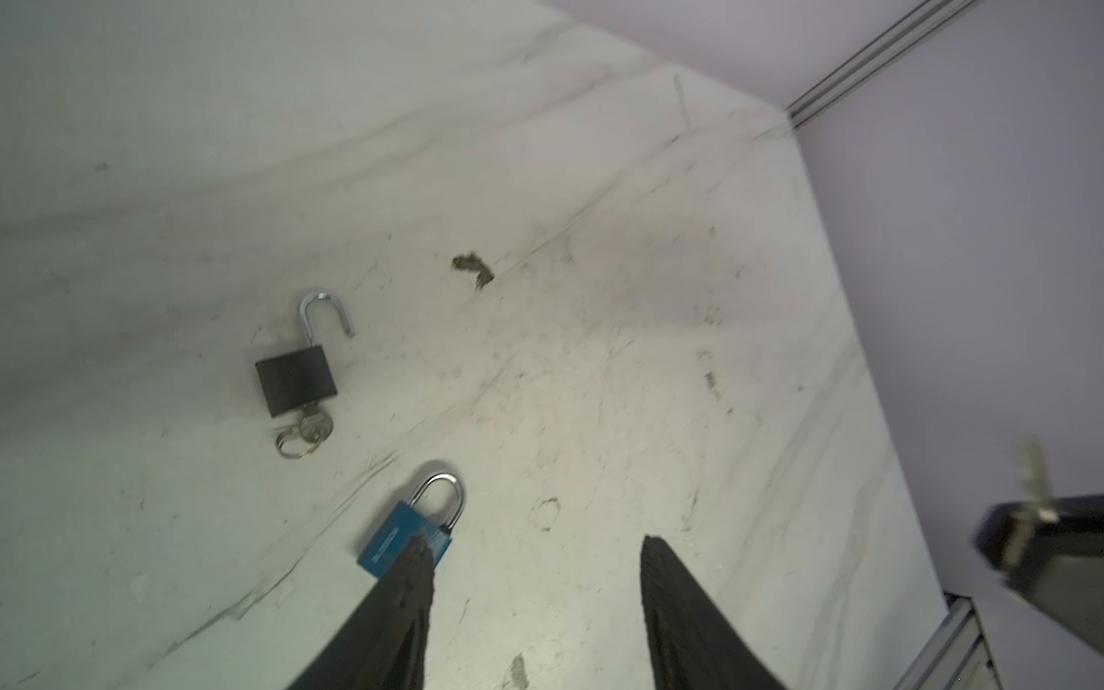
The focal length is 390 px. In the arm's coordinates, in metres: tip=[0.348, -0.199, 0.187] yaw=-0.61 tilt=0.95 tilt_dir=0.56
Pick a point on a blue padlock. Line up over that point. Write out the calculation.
Blue padlock: pixel (404, 523)
Spot straight below the gripper: (405, 532)
Gap right in the picture: about -0.004 m
Gap up in the picture: about 0.006 m
Picture right, in the arm's axes = (cos(yaw), sin(yaw)) = (cos(-0.61), sin(-0.61)) = (0.820, -0.573)
Picture up, in the arm's axes = (-sin(yaw), cos(yaw)) = (0.573, 0.820)
Move = gap right * picture right + gap up * picture up = -0.004 * (0.820, -0.573) + 0.006 * (0.573, 0.820) = (0.000, 0.007) m
Target = tip + move = (0.348, -0.199) + (0.000, 0.007) = (0.348, -0.192) m
Length of the move = sqrt(0.000^2 + 0.007^2) = 0.007 m
Already lined up (within 0.02 m)? 0.007 < 0.02, so yes
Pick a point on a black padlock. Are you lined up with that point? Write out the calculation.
Black padlock: pixel (296, 379)
Spot straight below the gripper: (405, 532)
Gap right in the picture: about -0.068 m
Gap up in the picture: about 0.072 m
Picture right, in the arm's axes = (cos(yaw), sin(yaw)) = (cos(-0.61), sin(-0.61)) = (0.820, -0.573)
Picture up, in the arm's axes = (-sin(yaw), cos(yaw)) = (0.573, 0.820)
Move = gap right * picture right + gap up * picture up = -0.068 * (0.820, -0.573) + 0.072 * (0.573, 0.820) = (-0.015, 0.098) m
Target = tip + move = (0.348, -0.199) + (-0.015, 0.098) = (0.333, -0.101) m
Length of the move = sqrt((-0.015)^2 + 0.098^2) = 0.099 m
Lined up (within 0.02 m)? 0.099 >= 0.02, so no
